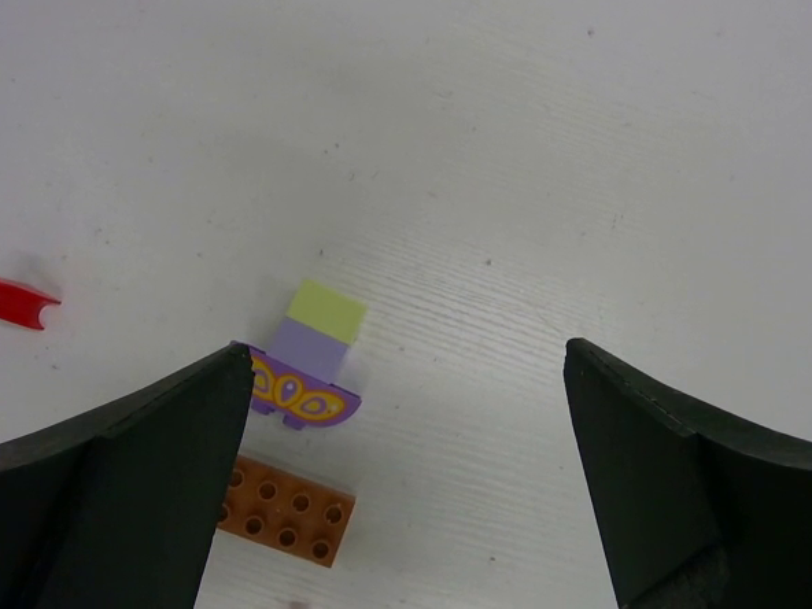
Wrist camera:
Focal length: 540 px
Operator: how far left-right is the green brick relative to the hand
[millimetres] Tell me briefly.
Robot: Approximately 41 mm left.
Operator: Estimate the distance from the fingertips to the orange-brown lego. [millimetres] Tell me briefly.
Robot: 142 mm in a straight line.
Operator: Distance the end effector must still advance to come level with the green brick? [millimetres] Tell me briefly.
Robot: Around 67 mm to go.
